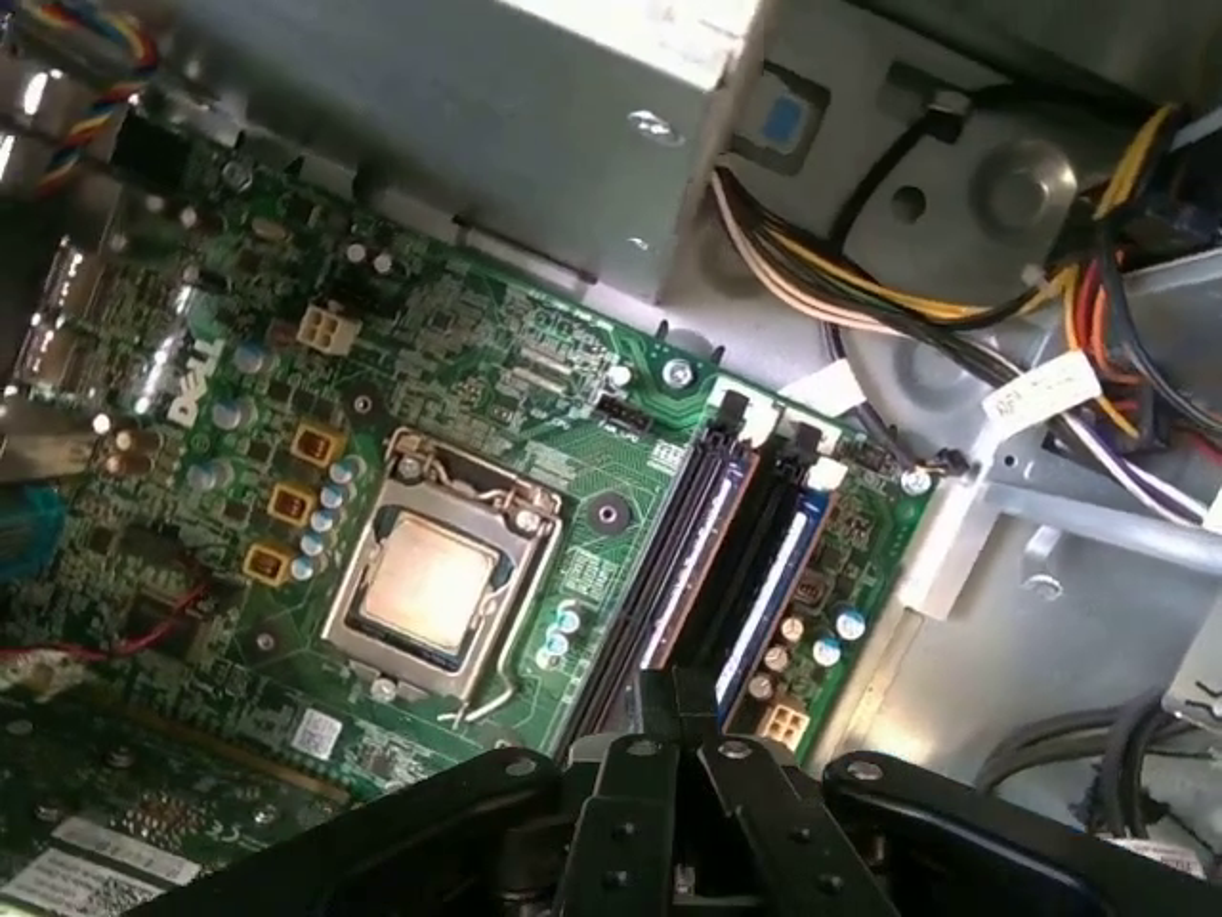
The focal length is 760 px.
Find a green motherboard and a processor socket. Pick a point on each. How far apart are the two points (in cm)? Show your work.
Green motherboard: pixel (281, 352), depth ≈ 21.0 cm
Processor socket: pixel (461, 535), depth ≈ 21.0 cm
Offset across the image ≈ 7.2 cm
Depth offset = 21.0 − 21.0 = 0.0 cm
Total distance = √(offset across the image² + depth offset²) = √(7.2² + 0.0²) = 7.2 cm
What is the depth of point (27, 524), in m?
0.205
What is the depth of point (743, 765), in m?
0.113
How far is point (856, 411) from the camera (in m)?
0.209
